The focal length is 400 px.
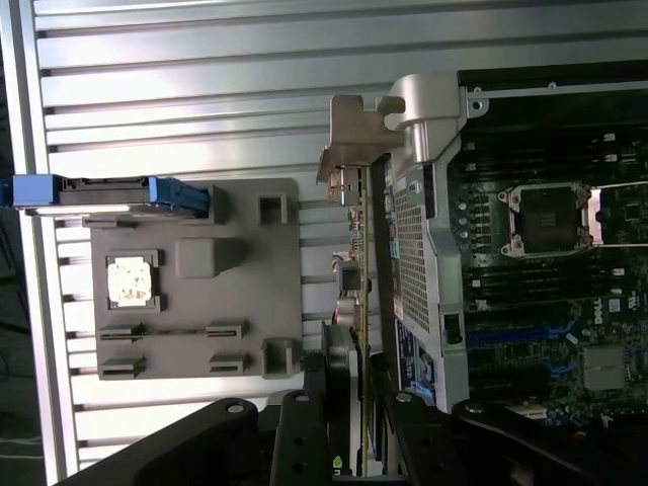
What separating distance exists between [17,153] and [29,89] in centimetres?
7.0

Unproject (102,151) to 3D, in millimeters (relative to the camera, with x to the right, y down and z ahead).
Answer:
(-237, -104, 425)

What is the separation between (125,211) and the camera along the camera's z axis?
0.924 ft

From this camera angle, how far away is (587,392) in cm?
41.8

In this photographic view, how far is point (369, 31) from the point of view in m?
0.422

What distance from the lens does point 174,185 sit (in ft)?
0.937

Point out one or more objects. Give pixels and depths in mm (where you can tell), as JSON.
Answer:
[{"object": "motherboard", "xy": [547, 304], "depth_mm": 412}, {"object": "gpu", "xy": [355, 243]}, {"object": "silver end bracket", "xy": [354, 131], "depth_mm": 127}]

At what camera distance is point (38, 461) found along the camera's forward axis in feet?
4.285

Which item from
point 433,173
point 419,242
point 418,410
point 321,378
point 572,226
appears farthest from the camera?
point 572,226

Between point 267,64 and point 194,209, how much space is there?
0.186 m

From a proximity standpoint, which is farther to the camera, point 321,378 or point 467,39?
point 467,39

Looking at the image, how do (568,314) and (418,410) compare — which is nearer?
(418,410)

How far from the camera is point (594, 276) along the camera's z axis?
41.1 cm

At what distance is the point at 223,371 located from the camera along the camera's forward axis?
0.402 m

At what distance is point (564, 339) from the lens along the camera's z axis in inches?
16.33

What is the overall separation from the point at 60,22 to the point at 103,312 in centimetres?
31.3

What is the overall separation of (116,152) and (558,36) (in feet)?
1.611

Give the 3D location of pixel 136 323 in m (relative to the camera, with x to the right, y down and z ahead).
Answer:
(-0.197, 0.080, 0.419)
